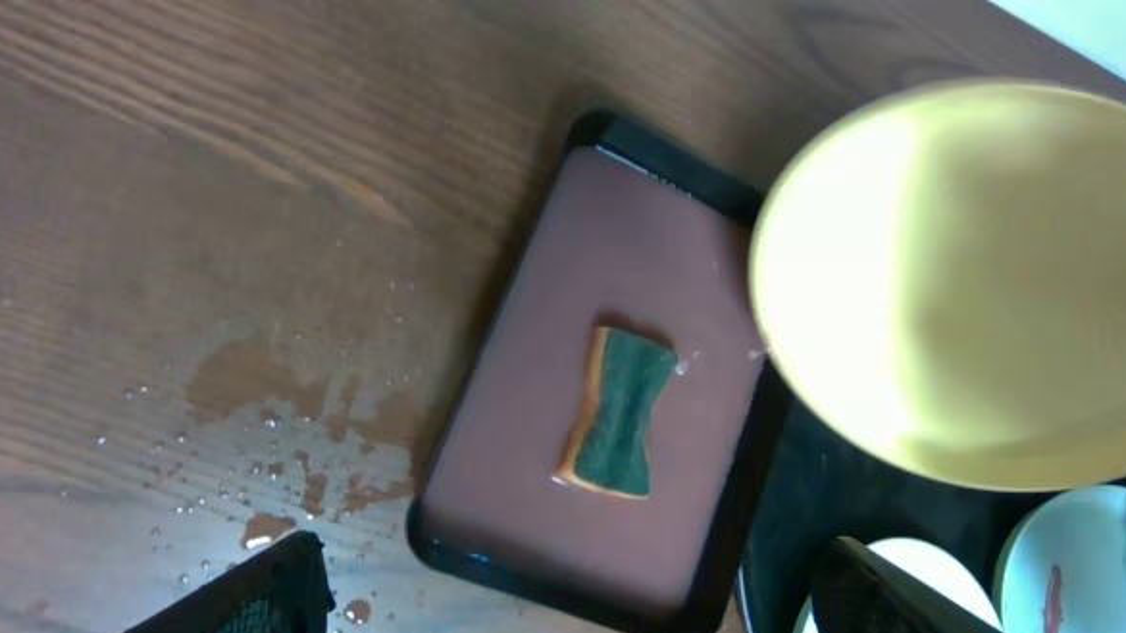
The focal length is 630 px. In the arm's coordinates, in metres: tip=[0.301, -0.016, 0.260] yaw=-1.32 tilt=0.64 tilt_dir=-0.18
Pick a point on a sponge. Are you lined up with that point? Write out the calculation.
Sponge: at (630, 364)
Spot straight below the gripper: (426, 460)
Offset right in the image ≈ 0.113 m
Offset up in the image ≈ 0.056 m
Image right, in the arm's axes = (cos(yaw), sin(yaw)) = (cos(-1.32), sin(-1.32)) = (0.248, -0.969)
Image up, in the arm's axes = (-sin(yaw), cos(yaw)) = (0.969, 0.248)
Move = offset right · image right + offset up · image up = 0.113 · (0.248, -0.969) + 0.056 · (0.969, 0.248) = (0.082, -0.096) m
New position = tip + move = (0.301, -0.016) + (0.082, -0.096) = (0.383, -0.112) m
Distance to move = √(0.082² + (-0.096)²) = 0.126 m
Lined up (within 0.02 m)? 0.126 ≥ 0.02, so no
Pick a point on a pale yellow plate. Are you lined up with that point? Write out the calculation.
Pale yellow plate: at (967, 247)
Spot straight below the gripper: (426, 460)
Offset right in the image ≈ 0.223 m
Offset up in the image ≈ 0.101 m
Image right, in the arm's axes = (cos(yaw), sin(yaw)) = (cos(-1.32), sin(-1.32)) = (0.248, -0.969)
Image up, in the arm's axes = (-sin(yaw), cos(yaw)) = (0.969, 0.248)
Move = offset right · image right + offset up · image up = 0.223 · (0.248, -0.969) + 0.101 · (0.969, 0.248) = (0.153, -0.191) m
New position = tip + move = (0.301, -0.016) + (0.153, -0.191) = (0.454, -0.207) m
Distance to move = √(0.153² + (-0.191)²) = 0.245 m
Lined up (within 0.02 m)? 0.245 ≥ 0.02, so no
